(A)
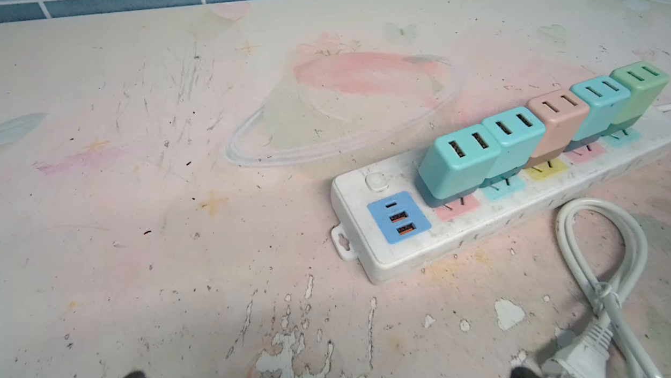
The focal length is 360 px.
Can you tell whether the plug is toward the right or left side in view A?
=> right
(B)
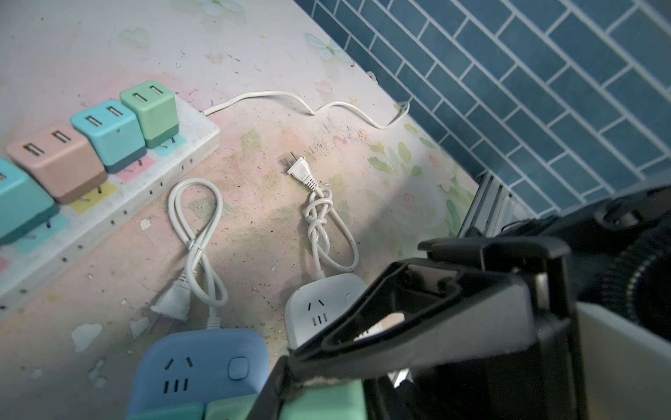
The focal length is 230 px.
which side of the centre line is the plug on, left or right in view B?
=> left
